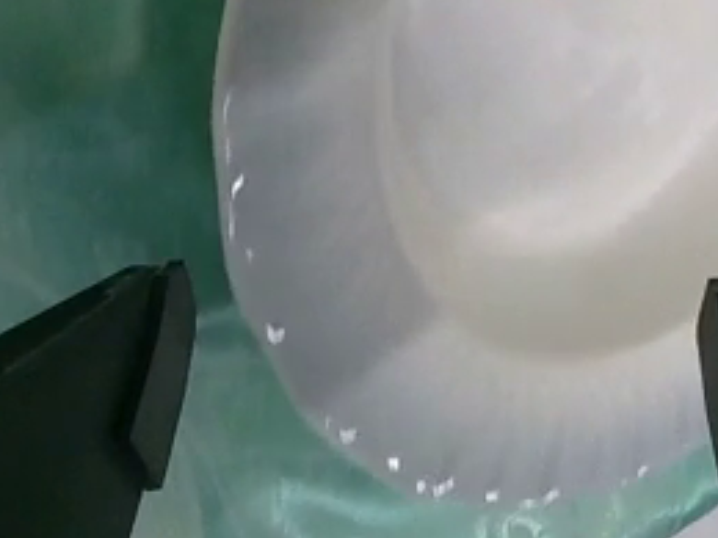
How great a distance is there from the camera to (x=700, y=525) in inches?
14.57

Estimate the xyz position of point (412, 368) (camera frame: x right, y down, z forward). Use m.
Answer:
(0.011, 0.018, 0.206)

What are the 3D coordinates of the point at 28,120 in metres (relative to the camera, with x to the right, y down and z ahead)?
(-0.050, -0.023, 0.172)

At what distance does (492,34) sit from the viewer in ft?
0.700

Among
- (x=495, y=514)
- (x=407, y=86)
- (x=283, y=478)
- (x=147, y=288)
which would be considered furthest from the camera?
(x=495, y=514)

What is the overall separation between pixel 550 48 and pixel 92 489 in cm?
13.8

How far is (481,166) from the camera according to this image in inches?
8.91

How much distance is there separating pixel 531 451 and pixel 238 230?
94mm

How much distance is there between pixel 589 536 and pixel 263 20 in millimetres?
210

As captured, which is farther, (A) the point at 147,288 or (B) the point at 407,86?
(B) the point at 407,86

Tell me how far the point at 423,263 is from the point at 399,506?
80mm

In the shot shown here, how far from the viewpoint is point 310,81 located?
0.545ft

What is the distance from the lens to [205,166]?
0.633 ft

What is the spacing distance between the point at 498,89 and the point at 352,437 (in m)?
0.076

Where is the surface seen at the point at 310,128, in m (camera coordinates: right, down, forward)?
(-0.007, -0.022, 0.170)

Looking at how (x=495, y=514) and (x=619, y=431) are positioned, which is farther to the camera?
(x=495, y=514)

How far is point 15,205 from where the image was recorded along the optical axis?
0.578ft

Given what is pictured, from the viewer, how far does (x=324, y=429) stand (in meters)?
0.196

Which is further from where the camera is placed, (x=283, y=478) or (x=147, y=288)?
(x=283, y=478)

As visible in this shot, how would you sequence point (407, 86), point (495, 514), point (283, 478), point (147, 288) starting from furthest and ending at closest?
point (495, 514) → point (283, 478) → point (407, 86) → point (147, 288)

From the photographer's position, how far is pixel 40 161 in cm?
17.5

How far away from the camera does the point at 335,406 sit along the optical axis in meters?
0.195
